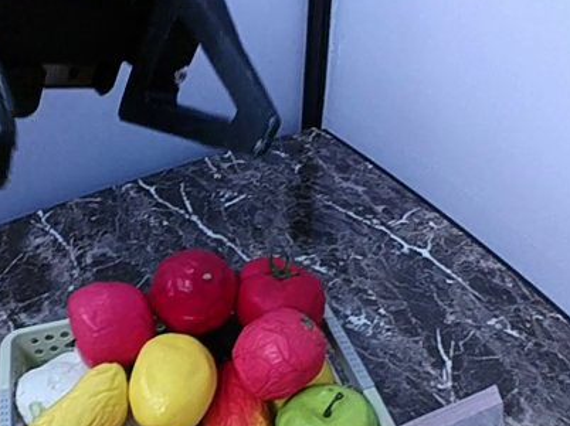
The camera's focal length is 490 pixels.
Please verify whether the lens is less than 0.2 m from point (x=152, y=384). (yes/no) No.
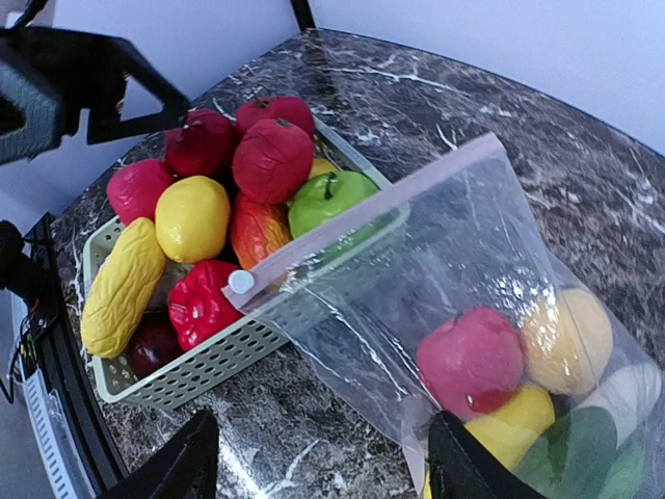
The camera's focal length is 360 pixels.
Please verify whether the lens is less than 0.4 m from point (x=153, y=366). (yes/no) Yes.
